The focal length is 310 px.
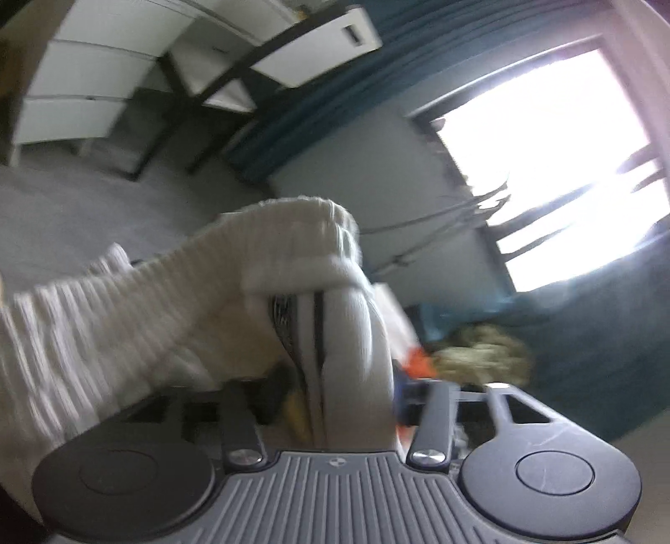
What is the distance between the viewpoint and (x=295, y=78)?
3.101 ft

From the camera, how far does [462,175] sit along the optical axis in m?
1.42

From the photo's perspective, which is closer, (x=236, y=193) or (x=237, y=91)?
(x=237, y=91)

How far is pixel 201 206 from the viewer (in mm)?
1239

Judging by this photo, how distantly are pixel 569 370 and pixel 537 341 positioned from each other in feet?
1.08

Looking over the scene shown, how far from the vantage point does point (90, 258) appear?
72.4 cm

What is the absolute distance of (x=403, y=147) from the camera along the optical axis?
56.26 inches

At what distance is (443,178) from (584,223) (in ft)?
2.90

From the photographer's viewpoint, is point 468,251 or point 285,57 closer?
point 285,57

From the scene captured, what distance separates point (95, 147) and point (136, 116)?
345 mm

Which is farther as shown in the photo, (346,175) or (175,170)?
(346,175)

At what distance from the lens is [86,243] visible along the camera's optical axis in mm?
723

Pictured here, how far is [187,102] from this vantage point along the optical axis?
2.559 ft

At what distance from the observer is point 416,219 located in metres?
1.50

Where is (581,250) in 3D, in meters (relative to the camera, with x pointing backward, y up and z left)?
(-1.376, 0.225, -1.378)

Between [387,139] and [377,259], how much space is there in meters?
0.62

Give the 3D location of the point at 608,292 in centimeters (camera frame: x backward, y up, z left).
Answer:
(-120.1, -0.9, -142.8)
